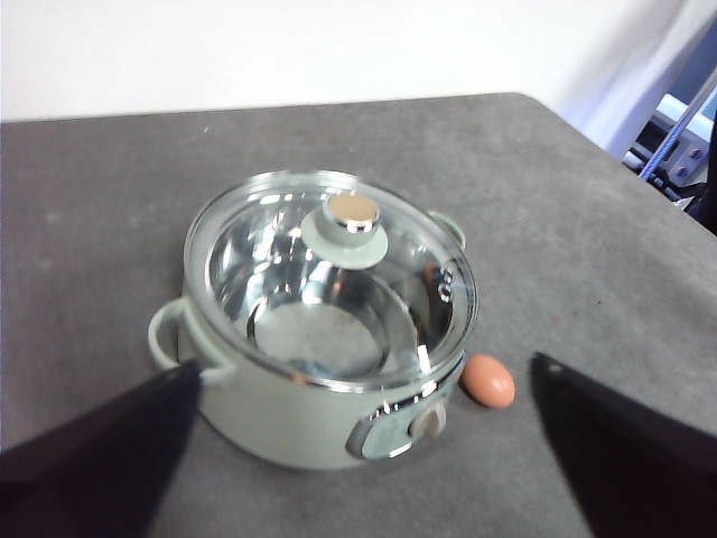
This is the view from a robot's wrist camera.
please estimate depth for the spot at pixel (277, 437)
About 373 millimetres from the camera.

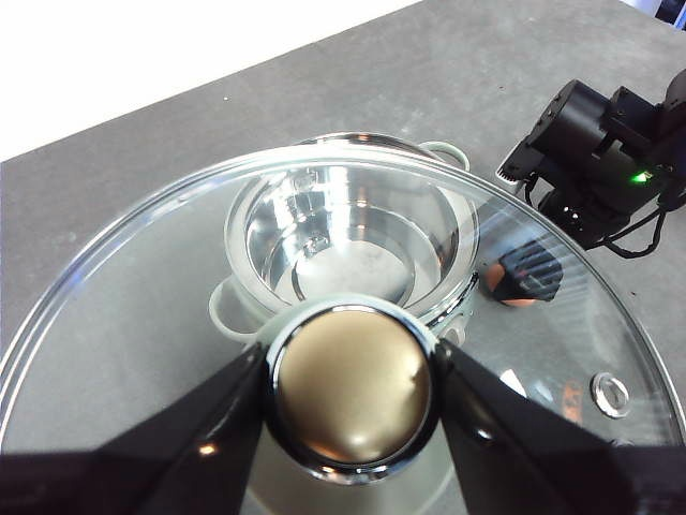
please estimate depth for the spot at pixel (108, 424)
About 486 millimetres from the camera.

